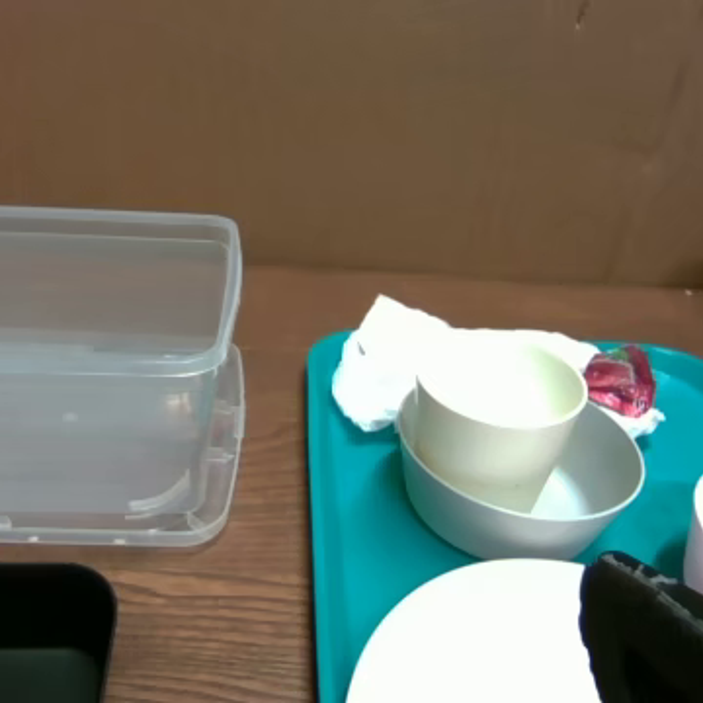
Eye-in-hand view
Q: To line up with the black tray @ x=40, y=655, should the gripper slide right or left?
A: Left.
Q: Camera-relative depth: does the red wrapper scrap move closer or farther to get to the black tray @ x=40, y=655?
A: Closer.
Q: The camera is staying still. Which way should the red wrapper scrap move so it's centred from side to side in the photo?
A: Left.
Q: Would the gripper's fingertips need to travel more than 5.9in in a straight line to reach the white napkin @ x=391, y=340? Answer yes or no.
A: Yes.
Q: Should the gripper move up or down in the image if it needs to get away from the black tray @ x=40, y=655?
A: Up.
